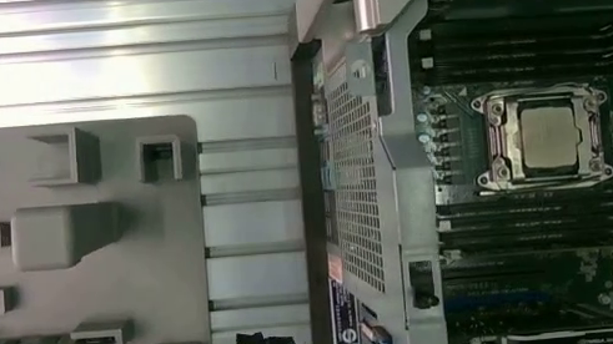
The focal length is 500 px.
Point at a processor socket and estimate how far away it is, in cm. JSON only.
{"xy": [544, 131], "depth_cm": 35.5}
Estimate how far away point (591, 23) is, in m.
0.363
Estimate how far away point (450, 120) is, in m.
0.357
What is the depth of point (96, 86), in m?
0.376
